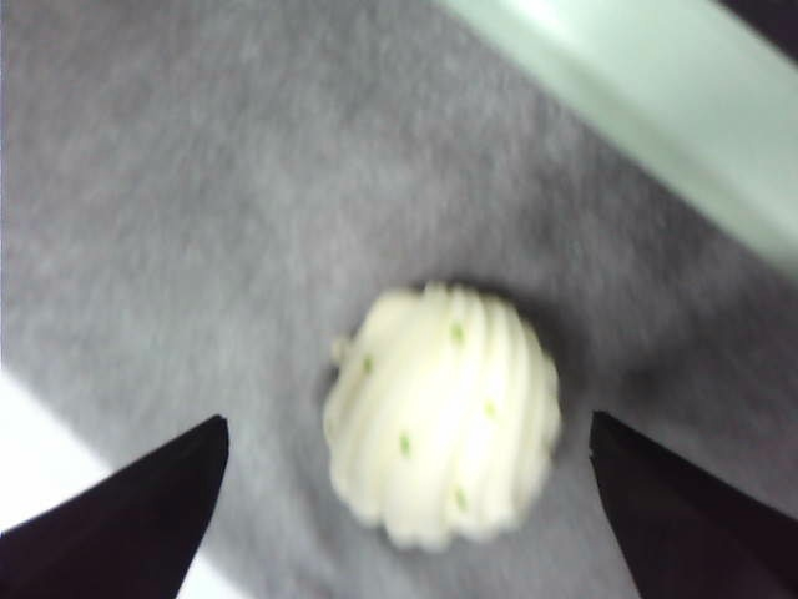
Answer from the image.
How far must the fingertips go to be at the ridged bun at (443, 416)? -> ~13mm
